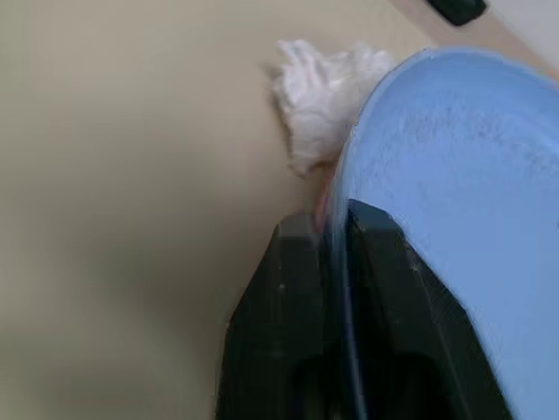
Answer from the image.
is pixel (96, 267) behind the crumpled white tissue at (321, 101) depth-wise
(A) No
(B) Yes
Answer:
(A) No
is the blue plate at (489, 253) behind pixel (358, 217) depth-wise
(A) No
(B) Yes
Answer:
(B) Yes
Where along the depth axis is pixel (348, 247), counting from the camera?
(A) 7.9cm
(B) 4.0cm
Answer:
(A) 7.9cm
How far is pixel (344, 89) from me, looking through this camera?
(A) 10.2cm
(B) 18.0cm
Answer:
(B) 18.0cm
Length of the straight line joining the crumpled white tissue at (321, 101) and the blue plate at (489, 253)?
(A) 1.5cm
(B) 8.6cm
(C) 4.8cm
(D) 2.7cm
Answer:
(B) 8.6cm
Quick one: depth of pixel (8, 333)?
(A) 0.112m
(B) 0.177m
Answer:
(A) 0.112m
